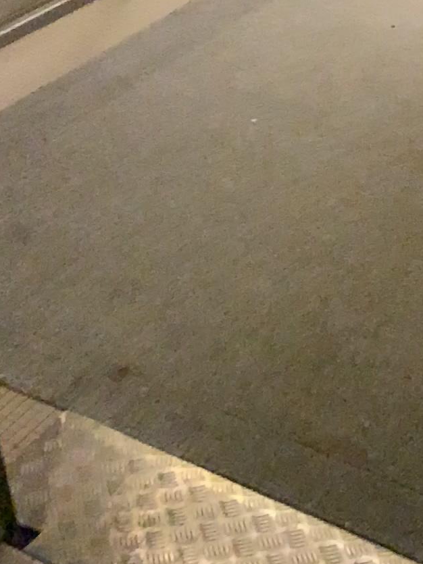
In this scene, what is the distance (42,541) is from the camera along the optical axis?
168cm

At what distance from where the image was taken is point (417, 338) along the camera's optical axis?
6.86 ft

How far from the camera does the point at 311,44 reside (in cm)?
321

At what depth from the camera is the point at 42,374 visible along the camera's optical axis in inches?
80.9

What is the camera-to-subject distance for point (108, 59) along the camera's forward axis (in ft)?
10.4

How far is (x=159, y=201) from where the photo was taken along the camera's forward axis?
2.53 meters

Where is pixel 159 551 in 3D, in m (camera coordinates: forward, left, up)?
(1.66, 0.08, -0.41)

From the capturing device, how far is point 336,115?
2.83 metres

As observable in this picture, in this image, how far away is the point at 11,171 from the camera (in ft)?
8.76

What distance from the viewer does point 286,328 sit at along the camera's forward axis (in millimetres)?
2133

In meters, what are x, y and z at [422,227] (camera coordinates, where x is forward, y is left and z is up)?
(2.40, -0.48, 0.12)

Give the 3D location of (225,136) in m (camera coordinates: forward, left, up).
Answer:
(2.77, -0.04, 0.38)
